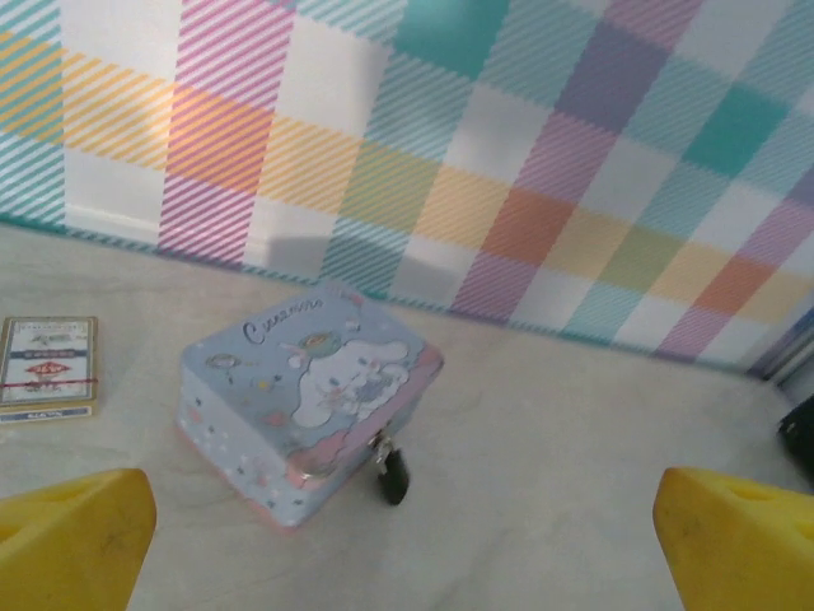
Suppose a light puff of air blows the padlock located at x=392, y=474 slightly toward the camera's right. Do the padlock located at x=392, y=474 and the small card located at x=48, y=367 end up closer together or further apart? Further apart.
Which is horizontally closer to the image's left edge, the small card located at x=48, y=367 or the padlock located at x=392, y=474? The small card.
